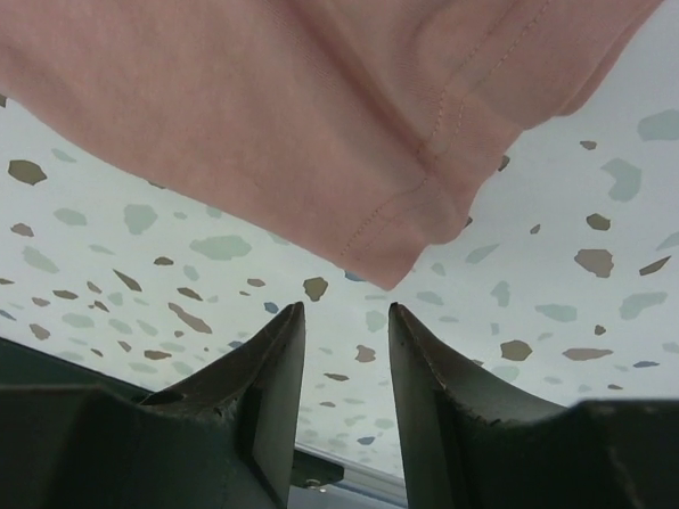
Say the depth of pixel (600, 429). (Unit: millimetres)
Approximately 31 mm.
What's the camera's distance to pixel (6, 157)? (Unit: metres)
Approximately 0.174 m.
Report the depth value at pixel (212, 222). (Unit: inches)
Approximately 7.4 in.
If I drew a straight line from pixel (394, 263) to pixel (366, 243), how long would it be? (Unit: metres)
Approximately 0.015 m.
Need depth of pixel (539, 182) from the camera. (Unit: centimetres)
Approximately 14.9 cm.
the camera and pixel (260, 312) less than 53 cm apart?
Yes.
